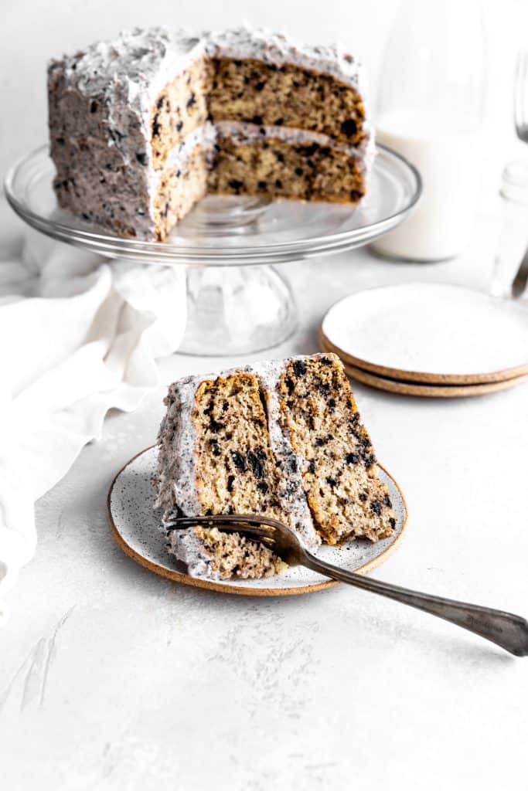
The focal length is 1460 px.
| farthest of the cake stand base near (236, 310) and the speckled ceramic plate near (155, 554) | cake stand base |
